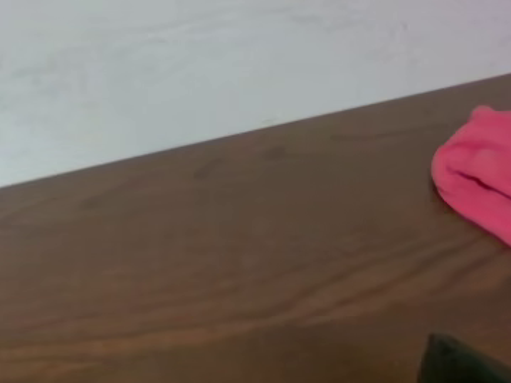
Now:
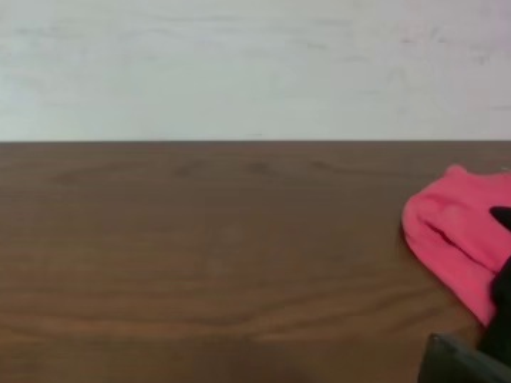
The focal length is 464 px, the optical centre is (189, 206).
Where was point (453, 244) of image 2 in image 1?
[490, 188]
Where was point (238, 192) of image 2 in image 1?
[259, 182]
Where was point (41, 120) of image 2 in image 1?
[58, 153]
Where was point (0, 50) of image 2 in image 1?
[6, 96]
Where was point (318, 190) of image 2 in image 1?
[340, 162]
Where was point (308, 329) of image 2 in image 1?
[351, 305]
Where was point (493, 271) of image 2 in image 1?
out of view
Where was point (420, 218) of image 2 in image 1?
[451, 169]
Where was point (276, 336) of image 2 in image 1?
[320, 318]
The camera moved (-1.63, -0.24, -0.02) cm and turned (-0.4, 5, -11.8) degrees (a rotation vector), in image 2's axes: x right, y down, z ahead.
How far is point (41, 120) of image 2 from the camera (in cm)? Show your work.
In image 1: (58, 153)
Lens distortion: small
Without the rotation = (58, 153) rotated by (0.4, -5, 11.8) degrees = (28, 118)
Disparity in x = 28 - 41 = -13 px
Pixels from centre = 28 - 189 = -161 px
Depth = (focal length · move right - pixels from centre · move ahead) / disparity = (464 · (-1.63) - (-161) · (-0.02)) / (-13) = (-756.32 - 3.22) / (-13) = -759.54 / (-13) = 58.4 cm
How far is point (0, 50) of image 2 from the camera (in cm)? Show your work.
In image 1: (6, 96)
Lens distortion: small
Without the rotation = (6, 96) rotated by (0.4, -5, 11.8) degrees = (-14, 48)
Disparity in x = -14 - 0 = -14 px
Pixels from centre = -14 - 189 = -203 px
Depth = (focal length · move right - pixels from centre · move ahead) / disparity = (464 · (-1.63) - (-203) · (-0.02)) / (-14) = (-756.32 - 4.06) / (-14) = -760.38 / (-14) = 54.3 cm
